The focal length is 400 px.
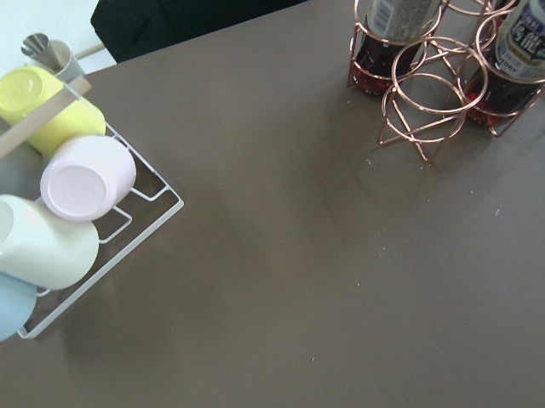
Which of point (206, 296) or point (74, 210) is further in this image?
point (206, 296)

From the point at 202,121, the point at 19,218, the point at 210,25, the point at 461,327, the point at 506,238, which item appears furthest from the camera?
the point at 210,25

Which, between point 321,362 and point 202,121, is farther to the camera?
point 202,121

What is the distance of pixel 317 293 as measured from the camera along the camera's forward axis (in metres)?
0.425

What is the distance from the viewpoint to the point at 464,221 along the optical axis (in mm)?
435

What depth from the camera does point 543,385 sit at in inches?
14.76

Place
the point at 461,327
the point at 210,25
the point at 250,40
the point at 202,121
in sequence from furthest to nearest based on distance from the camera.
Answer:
the point at 210,25, the point at 250,40, the point at 202,121, the point at 461,327

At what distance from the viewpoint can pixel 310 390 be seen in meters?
0.395

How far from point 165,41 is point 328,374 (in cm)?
51.1

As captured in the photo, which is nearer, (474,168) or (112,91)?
(474,168)

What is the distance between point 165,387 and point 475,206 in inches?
15.23

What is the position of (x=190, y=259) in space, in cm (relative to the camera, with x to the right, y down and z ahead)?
(-9.4, 6.1, 45.2)

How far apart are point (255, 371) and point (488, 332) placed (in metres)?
0.237

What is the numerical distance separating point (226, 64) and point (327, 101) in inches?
5.80

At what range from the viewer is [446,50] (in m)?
0.505

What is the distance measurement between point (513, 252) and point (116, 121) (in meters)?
0.499

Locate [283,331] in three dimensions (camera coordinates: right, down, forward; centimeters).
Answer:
(1.2, 13.2, 41.6)

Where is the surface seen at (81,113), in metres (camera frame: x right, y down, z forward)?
(-0.182, -0.088, 0.375)

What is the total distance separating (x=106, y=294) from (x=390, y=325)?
0.312m

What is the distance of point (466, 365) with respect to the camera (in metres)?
0.387

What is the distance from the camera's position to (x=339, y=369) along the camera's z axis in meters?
0.398

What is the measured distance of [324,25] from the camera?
1.771 feet

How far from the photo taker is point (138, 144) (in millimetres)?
507
